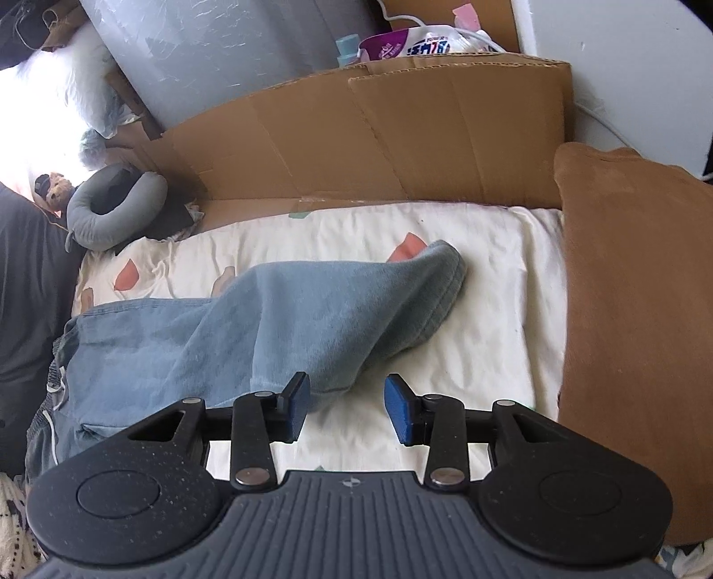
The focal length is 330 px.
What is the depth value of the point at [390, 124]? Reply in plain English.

The range from the camera to the point at [390, 124] is 14.0 inches.

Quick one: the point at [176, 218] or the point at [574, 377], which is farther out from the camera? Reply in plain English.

Between the point at [574, 377] and the point at [176, 218], the greater distance from the camera belongs to the point at [176, 218].

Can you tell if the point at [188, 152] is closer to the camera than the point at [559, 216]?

No.

